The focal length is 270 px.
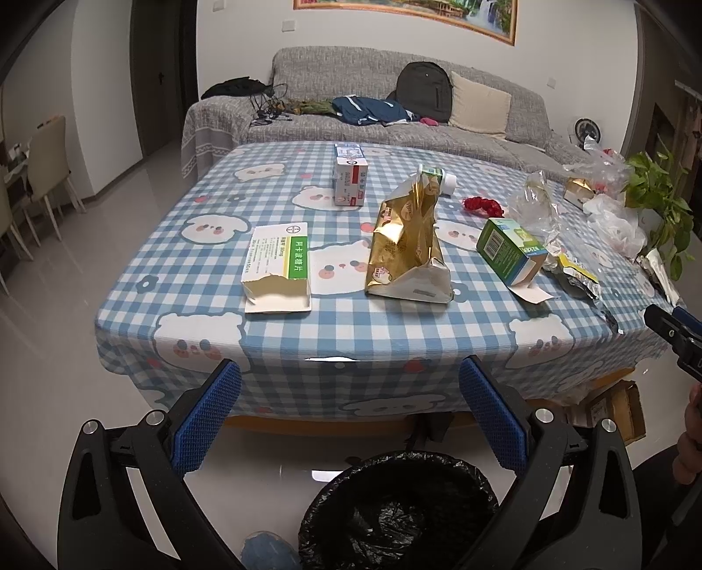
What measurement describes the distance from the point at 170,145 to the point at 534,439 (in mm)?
3819

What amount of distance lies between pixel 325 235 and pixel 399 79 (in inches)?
59.87

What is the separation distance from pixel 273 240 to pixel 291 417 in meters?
0.227

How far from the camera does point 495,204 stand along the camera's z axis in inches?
14.78

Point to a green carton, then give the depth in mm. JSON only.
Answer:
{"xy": [509, 250], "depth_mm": 267}

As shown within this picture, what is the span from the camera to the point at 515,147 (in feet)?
4.077

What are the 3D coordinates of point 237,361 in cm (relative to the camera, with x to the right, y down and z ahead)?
(-9.5, 6.3, 21.2)

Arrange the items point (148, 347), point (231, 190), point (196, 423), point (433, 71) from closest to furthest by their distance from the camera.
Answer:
point (196, 423)
point (148, 347)
point (231, 190)
point (433, 71)

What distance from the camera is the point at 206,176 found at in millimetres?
459

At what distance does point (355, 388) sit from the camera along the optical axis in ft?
0.817

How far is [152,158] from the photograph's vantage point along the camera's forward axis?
2.201 meters

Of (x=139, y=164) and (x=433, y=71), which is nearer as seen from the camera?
(x=433, y=71)

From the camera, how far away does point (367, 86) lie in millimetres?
1278

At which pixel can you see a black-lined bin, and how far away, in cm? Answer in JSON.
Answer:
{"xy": [397, 511], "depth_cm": 38.9}

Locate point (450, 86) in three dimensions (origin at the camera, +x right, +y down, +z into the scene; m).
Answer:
(0.628, -1.243, 1.238)

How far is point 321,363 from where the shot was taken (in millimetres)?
213

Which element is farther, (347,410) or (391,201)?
(391,201)

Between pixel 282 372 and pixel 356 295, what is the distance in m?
0.099

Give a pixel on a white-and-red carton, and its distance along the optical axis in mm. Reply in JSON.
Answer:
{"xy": [350, 180], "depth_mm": 347}

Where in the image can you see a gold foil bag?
(408, 246)

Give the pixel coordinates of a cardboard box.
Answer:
[614,412]

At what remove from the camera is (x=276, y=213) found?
352 mm

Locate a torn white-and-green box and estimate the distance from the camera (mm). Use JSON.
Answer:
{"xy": [279, 265], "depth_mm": 243}
